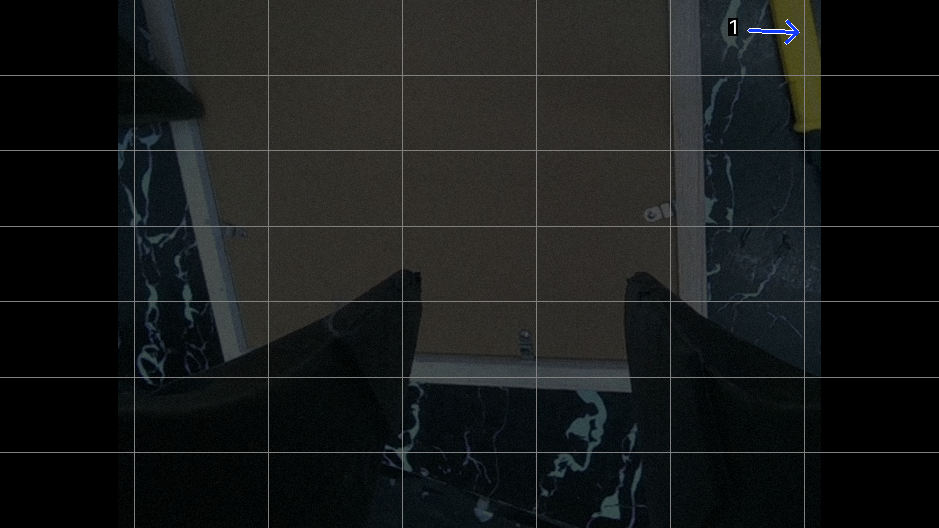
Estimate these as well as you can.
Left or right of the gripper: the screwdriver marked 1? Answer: Pretty sure it's right.
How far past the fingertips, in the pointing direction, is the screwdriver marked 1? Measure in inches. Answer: Something like 6 inches.
